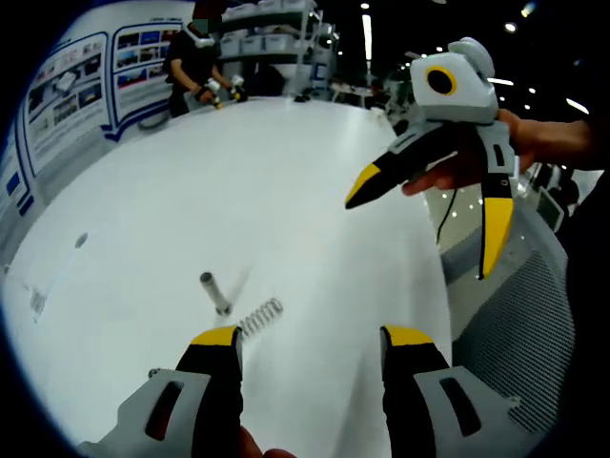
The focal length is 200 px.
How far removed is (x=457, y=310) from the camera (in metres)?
1.029

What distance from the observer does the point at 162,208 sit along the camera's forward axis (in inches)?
10.66

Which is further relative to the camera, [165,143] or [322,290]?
[165,143]

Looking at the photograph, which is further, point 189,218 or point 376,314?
point 189,218

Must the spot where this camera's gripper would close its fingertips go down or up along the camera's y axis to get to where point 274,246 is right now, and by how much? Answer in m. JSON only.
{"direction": "up", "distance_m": 0.043}

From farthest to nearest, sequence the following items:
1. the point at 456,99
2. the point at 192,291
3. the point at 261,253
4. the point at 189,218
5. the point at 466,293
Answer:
the point at 466,293
the point at 189,218
the point at 261,253
the point at 192,291
the point at 456,99

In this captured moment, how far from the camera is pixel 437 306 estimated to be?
0.194 m

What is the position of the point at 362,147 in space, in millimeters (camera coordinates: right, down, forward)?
(159, -252, 540)

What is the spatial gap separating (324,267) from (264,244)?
3.03 inches

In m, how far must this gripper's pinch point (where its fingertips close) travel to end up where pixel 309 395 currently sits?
0.075

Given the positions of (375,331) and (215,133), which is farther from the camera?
(215,133)

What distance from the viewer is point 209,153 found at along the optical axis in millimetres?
429

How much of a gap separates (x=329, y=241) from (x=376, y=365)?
15.7 cm

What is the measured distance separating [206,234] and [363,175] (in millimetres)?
204

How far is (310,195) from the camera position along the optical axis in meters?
0.326

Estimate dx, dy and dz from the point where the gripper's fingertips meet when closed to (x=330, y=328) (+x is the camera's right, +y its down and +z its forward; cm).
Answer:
(1.7, 3.0, 5.9)

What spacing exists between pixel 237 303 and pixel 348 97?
5720 millimetres

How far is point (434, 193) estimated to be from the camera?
7.082ft

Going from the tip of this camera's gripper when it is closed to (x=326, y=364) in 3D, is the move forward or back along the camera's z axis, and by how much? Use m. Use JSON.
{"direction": "forward", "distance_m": 0.033}

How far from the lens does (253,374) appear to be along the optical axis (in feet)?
0.444

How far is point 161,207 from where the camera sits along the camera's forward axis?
0.272 meters

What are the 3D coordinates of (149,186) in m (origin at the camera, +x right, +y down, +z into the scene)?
(-0.329, -0.097, 0.315)

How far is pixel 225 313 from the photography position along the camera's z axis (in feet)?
0.565

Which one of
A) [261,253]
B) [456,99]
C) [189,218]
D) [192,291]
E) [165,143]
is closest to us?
[456,99]

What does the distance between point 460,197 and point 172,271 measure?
10.315ft

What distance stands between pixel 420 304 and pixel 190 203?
1.166 ft

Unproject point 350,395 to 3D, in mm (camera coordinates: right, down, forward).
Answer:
(35, 136, 128)
